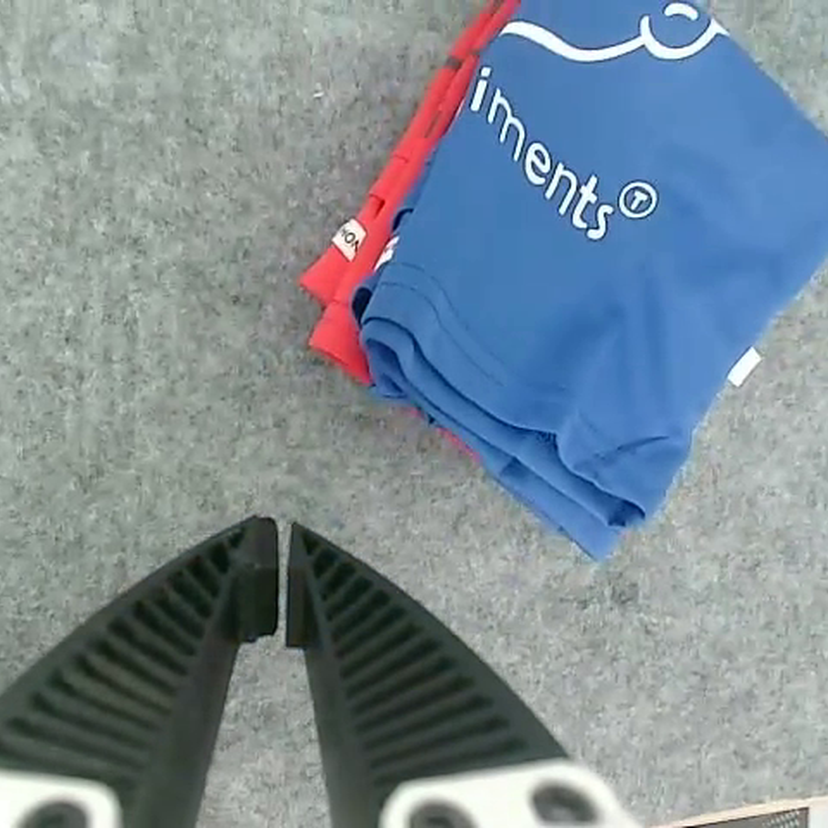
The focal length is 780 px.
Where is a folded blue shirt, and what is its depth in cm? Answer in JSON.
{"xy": [590, 242], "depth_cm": 26.5}
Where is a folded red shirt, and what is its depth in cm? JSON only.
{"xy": [366, 259], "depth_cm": 24.8}
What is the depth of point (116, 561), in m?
0.262
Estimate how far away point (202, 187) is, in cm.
26.1
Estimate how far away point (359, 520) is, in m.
0.287
